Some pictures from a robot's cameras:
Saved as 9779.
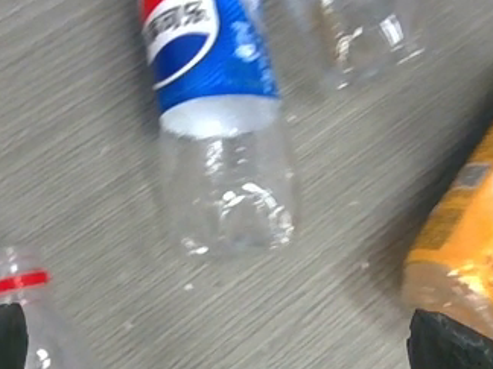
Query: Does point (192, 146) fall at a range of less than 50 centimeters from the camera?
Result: Yep
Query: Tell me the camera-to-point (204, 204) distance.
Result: Depth: 27.8 centimeters.
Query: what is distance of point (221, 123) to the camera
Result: The camera is 28.2 centimeters from point (221, 123).
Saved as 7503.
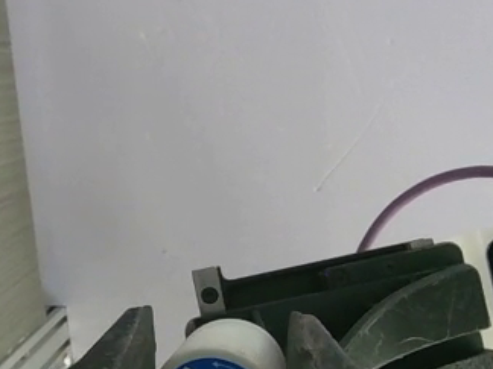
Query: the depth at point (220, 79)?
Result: Close to 69.7 centimeters.
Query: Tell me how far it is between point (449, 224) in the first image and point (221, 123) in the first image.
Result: They're about 11.9 centimeters apart.
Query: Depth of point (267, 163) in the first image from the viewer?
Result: It's 28.9 centimeters away.
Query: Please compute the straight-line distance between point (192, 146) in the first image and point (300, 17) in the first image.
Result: Straight line: 9.9 centimeters.
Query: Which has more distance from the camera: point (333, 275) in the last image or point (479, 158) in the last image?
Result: Point (479, 158) in the last image lies farther out.
